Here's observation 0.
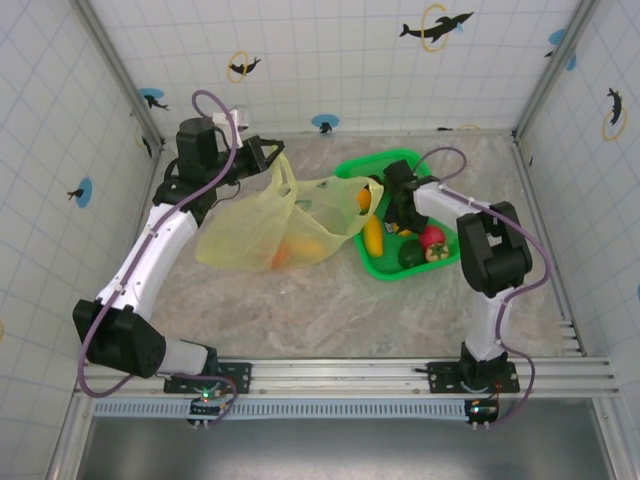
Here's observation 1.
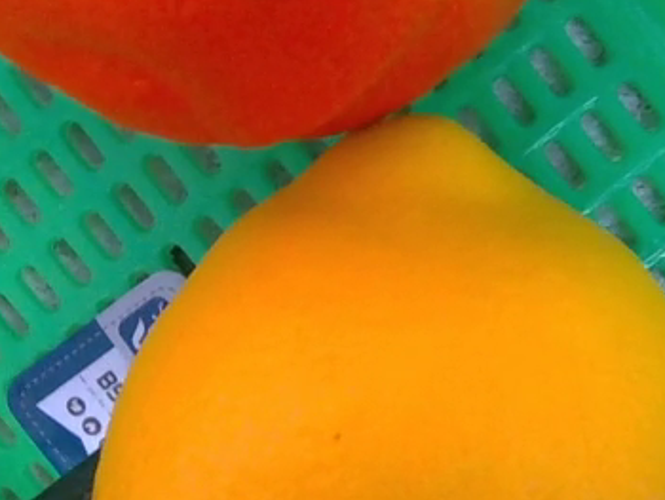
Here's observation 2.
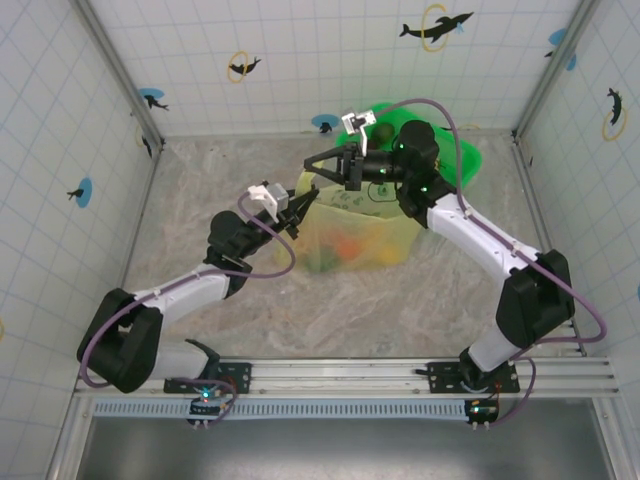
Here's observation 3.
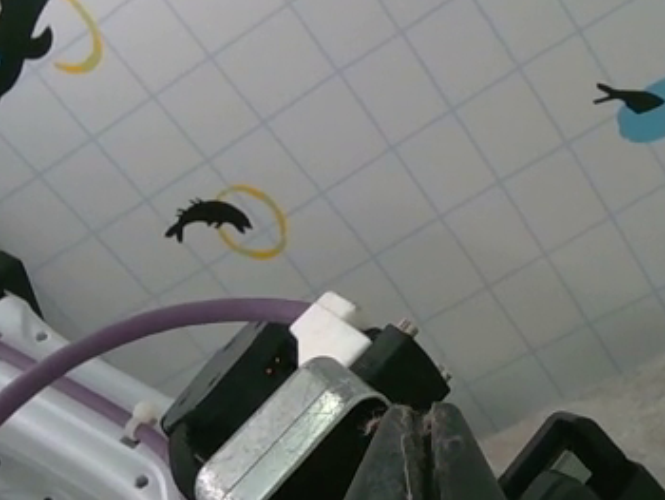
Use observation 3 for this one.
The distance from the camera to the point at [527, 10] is 60 cm.
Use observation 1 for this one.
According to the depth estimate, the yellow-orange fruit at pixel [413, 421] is 6 cm from the camera.
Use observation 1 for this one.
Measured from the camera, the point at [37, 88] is 11 cm away.
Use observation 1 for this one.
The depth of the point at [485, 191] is 7 cm.
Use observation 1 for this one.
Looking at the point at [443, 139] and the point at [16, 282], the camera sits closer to the point at [443, 139].
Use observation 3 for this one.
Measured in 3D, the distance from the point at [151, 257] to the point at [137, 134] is 13 cm.
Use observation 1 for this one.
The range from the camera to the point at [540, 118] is 10 cm.
